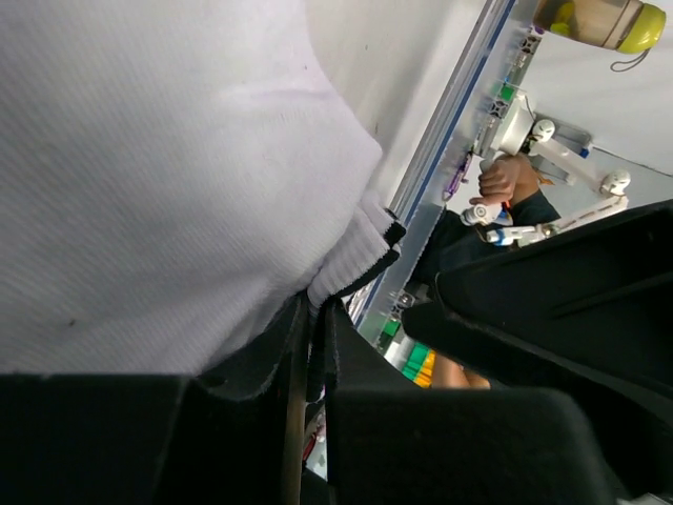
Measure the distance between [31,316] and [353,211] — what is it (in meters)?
0.097

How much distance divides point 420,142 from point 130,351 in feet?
0.788

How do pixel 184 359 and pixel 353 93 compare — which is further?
pixel 353 93

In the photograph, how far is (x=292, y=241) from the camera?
0.388 feet

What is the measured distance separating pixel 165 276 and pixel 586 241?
13.8 cm

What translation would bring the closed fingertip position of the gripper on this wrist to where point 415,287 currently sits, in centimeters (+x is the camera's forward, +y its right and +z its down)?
(93.2, 21.8, 6.8)

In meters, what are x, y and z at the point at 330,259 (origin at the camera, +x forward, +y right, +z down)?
(0.140, -0.001, 0.001)

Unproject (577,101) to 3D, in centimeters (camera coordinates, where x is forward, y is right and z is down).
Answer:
(181.9, 108.5, -68.6)

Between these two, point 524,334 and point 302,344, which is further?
point 524,334

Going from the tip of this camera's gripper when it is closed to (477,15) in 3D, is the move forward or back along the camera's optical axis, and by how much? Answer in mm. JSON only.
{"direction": "forward", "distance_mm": 98}

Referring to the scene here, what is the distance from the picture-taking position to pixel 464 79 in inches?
11.99

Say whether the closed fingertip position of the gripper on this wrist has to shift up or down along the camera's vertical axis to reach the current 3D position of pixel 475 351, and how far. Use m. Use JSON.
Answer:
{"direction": "down", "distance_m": 0.024}

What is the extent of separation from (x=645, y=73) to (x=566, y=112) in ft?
1.415

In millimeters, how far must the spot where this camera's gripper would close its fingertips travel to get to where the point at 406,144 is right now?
125

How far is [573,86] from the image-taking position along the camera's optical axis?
5.692 feet

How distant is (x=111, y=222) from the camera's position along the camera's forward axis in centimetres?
6.6

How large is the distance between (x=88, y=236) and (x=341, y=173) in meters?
0.080

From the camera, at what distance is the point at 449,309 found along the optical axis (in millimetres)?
137

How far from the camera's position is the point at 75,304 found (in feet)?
0.222

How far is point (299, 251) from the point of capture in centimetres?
12.3

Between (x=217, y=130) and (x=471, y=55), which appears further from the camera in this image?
(x=471, y=55)

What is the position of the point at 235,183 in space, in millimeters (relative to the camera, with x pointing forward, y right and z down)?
(88, -21, -15)

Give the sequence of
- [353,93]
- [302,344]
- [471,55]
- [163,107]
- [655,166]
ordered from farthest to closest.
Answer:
[655,166], [471,55], [353,93], [302,344], [163,107]

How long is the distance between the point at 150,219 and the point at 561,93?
213.9cm

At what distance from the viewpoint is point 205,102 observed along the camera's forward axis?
0.073 m

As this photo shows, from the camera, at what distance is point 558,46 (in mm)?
1533

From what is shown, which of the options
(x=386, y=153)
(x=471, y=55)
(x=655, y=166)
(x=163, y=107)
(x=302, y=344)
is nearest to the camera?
(x=163, y=107)
